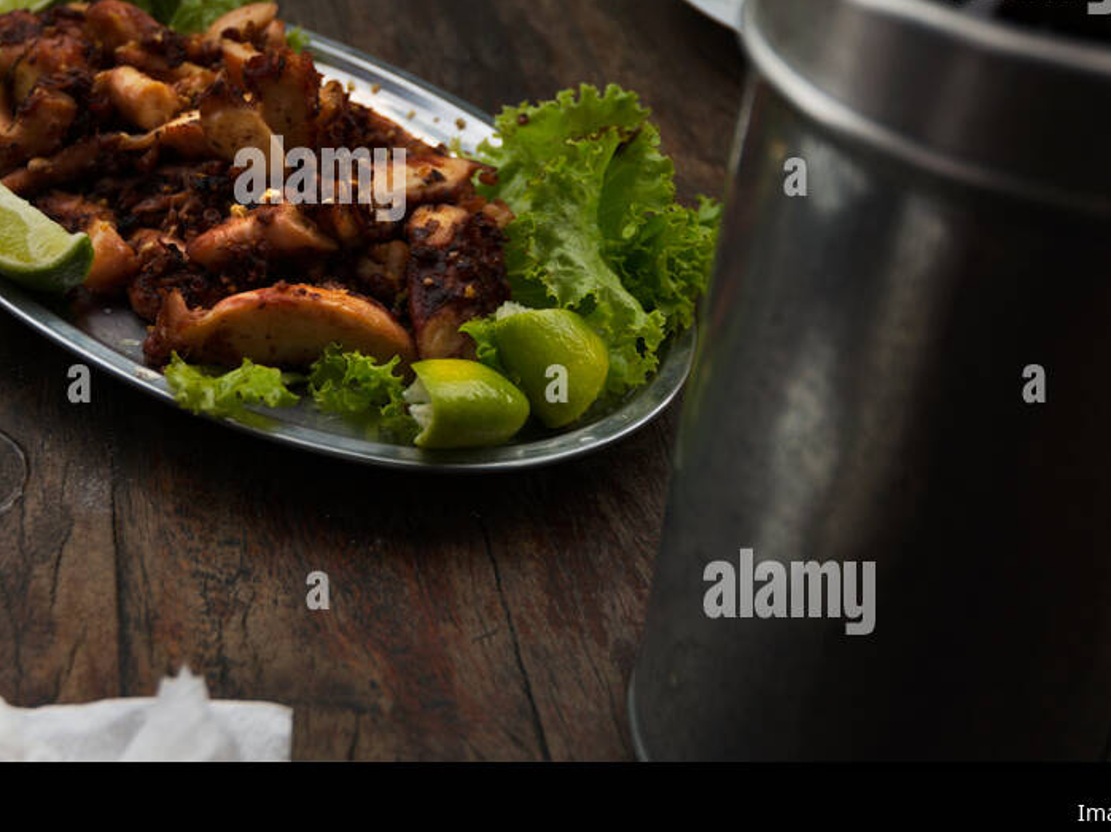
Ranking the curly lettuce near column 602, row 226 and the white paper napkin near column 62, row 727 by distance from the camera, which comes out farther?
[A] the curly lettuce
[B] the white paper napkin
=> A
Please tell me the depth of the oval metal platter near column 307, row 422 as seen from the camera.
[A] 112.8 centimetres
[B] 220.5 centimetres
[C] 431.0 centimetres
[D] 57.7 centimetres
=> D
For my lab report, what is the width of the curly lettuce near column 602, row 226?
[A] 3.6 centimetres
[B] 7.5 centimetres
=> B
